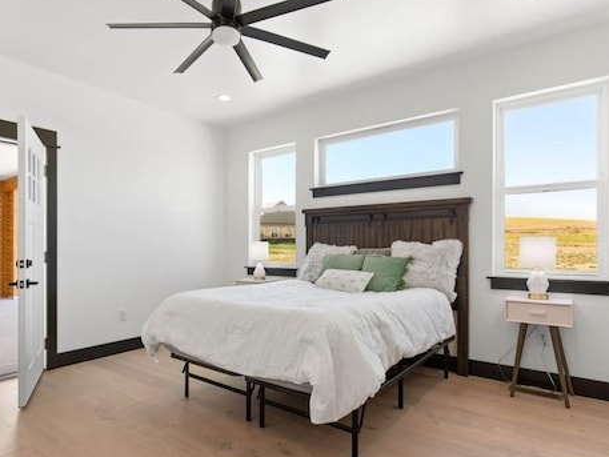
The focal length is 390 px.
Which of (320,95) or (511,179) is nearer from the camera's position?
(511,179)

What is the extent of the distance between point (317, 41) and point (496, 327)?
111 inches

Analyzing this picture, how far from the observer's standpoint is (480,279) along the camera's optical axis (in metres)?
3.57

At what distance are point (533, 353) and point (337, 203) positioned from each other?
7.45 ft

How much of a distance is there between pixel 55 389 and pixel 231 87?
10.6 feet

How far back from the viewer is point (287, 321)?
2.08 m

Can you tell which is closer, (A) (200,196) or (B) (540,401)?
(B) (540,401)

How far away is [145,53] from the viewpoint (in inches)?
127

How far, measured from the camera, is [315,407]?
183cm

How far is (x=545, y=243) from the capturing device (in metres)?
3.08

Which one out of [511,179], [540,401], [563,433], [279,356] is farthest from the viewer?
[511,179]

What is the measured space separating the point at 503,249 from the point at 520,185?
568 mm

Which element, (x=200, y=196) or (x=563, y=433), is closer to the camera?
(x=563, y=433)

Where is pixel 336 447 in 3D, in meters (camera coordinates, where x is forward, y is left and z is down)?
(2.18, -0.18, 1.25)

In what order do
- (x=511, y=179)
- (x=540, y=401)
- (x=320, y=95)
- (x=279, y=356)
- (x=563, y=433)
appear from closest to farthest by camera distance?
(x=279, y=356) < (x=563, y=433) < (x=540, y=401) < (x=511, y=179) < (x=320, y=95)

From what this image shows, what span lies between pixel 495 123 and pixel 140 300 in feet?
13.1

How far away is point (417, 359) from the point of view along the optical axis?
9.96 ft

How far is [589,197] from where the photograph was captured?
331 centimetres

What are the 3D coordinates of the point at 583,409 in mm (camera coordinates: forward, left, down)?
(2878, -1936, 1279)

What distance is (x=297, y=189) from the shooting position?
473 centimetres

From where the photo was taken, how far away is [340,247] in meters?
4.18

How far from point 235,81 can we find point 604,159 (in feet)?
10.5

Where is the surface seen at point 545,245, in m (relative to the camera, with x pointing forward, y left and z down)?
(3.07, -1.78, 0.14)
